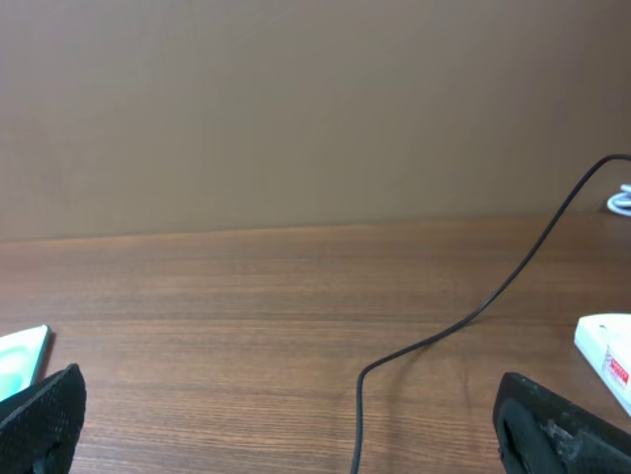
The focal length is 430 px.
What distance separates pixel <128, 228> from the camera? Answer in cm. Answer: Around 67.3 cm.
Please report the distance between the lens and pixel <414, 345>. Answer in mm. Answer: About 377 mm from the camera.
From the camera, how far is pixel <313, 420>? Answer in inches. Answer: Depth: 12.4 in.
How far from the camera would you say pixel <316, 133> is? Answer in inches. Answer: Maybe 22.8 in.
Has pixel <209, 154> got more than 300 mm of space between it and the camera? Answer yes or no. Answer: Yes
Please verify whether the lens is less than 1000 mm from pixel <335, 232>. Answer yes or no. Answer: Yes
